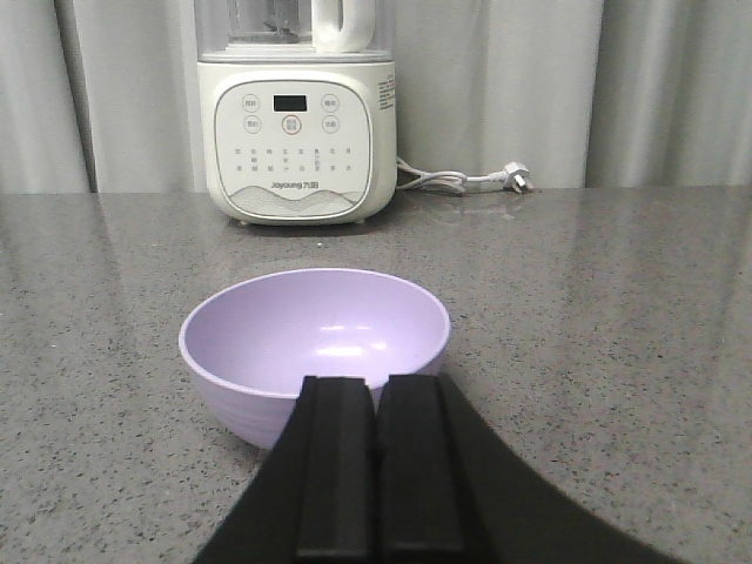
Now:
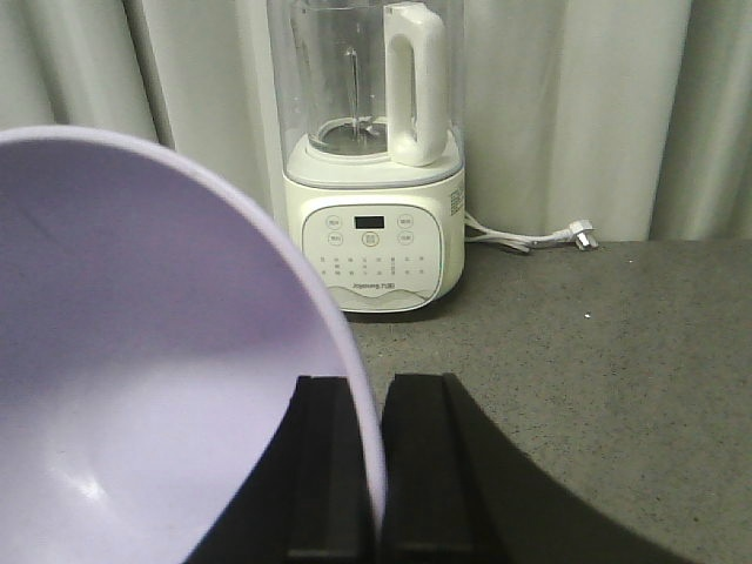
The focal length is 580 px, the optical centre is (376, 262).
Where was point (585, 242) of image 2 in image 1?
[522, 182]
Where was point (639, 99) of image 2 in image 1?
[568, 31]
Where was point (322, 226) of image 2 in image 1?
[237, 108]
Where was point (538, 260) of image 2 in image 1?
[474, 198]
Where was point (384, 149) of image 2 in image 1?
[308, 41]
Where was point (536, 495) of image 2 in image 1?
on the gripper
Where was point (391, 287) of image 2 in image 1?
[315, 186]
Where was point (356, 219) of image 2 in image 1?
[276, 98]
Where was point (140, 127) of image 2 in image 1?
[42, 47]
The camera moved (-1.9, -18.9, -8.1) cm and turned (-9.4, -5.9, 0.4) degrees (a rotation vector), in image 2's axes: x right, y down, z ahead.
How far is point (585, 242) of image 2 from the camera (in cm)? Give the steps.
In image 1: (522, 182)
Lens distortion: small
Without the rotation = (522, 182) rotated by (9.4, 5.9, -0.4) degrees = (594, 76)
Parallax in y = 76 - 242 = -166 px
Pixels from centre = 76 - 262 = -186 px
Depth = (focal length * move down - pixels from centre * move ahead) / parallax = (580 * (-18.9) - (-186) * (-8.1)) / (-166) = (-10962 - 1506.6) / (-166) = -12468.6 / (-166) = 75.1 cm
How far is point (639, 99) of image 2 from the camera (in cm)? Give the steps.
In image 1: (568, 31)
Lens distortion: small
Without the rotation = (568, 31) rotated by (9.4, 5.9, -0.4) degrees = (655, -103)
Parallax in y = -103 - 99 = -202 px
Pixels from centre = -103 - 262 = -365 px
Depth = (focal length * move down - pixels from centre * move ahead) / parallax = (580 * (-18.9) - (-365) * (-8.1)) / (-202) = (-10962 - 2956.5) / (-202) = -13918.5 / (-202) = 68.9 cm
